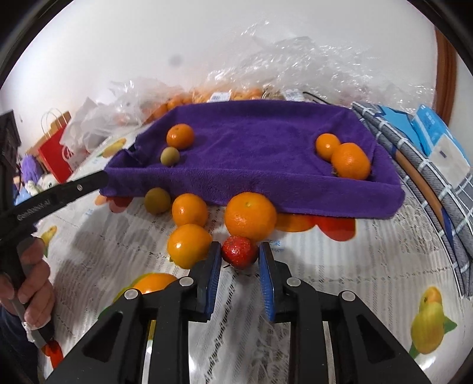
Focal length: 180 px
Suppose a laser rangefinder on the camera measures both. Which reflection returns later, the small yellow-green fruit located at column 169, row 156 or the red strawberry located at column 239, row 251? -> The small yellow-green fruit
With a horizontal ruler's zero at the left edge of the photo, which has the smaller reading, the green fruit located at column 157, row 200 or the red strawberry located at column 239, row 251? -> The green fruit
